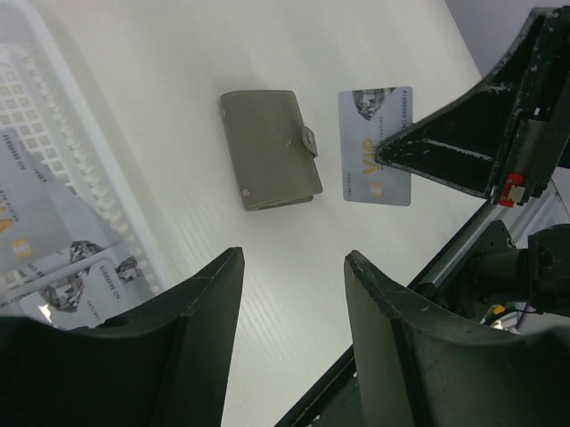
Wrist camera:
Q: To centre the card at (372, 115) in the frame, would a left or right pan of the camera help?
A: right
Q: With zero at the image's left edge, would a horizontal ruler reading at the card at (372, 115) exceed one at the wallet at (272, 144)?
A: yes
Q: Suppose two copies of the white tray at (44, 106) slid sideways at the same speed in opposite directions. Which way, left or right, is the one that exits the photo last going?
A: right
